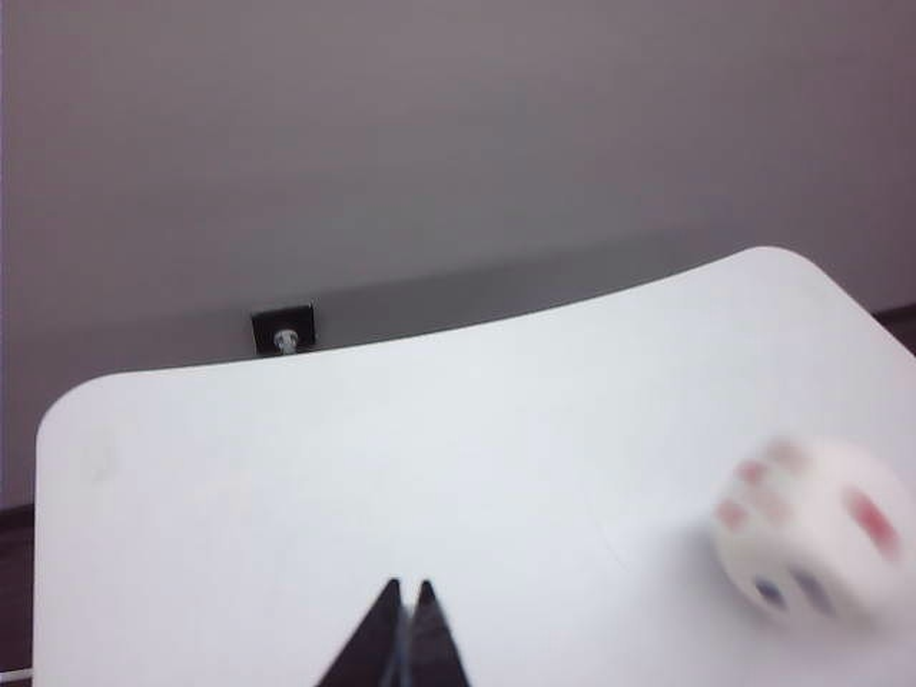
In the approach direction, what's the distance between the fingertips and the dice? Report lengths in cm. A rough figure will do. Just the number.
20
The dice right of the gripper?
Yes
